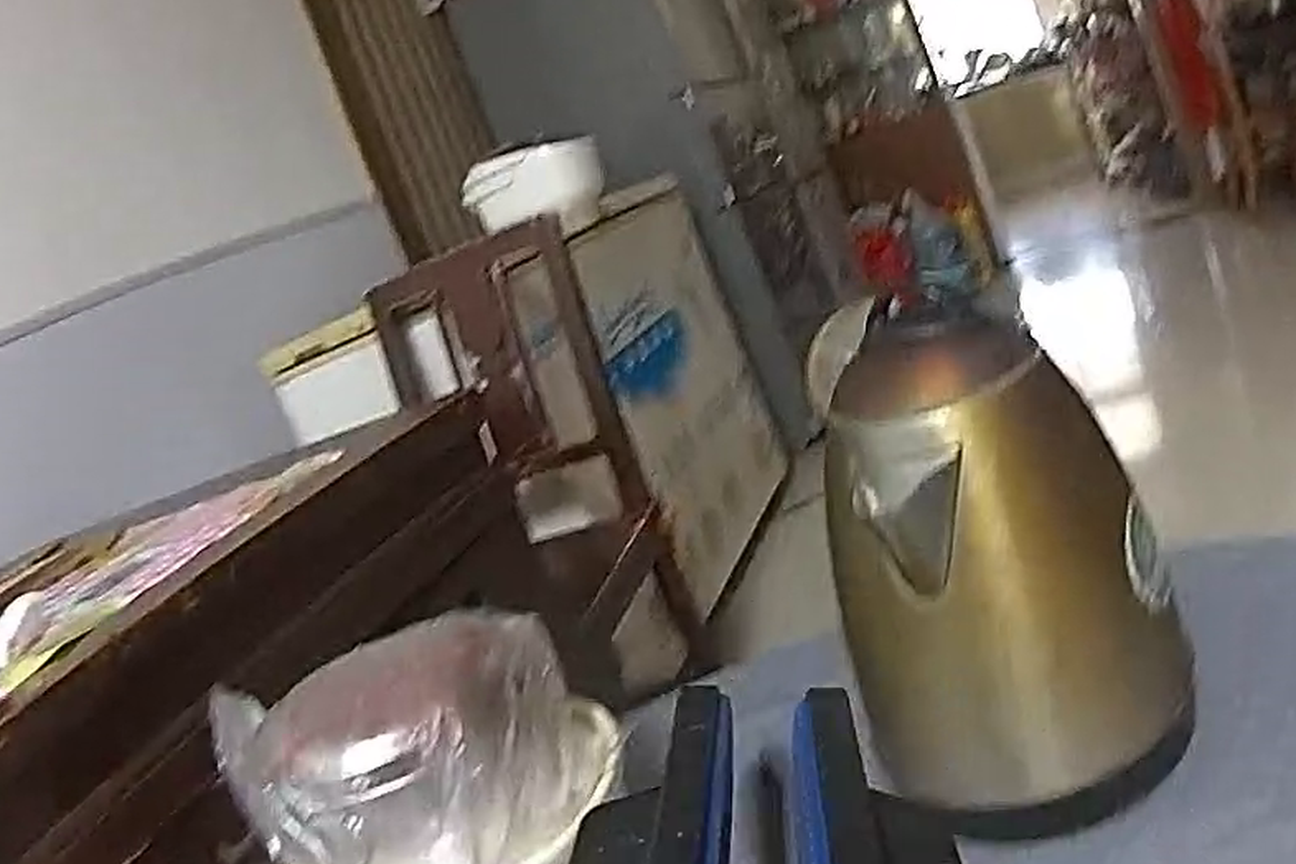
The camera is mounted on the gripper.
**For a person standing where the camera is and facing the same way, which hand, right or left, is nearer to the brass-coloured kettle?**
right

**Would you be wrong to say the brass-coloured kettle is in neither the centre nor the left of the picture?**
no

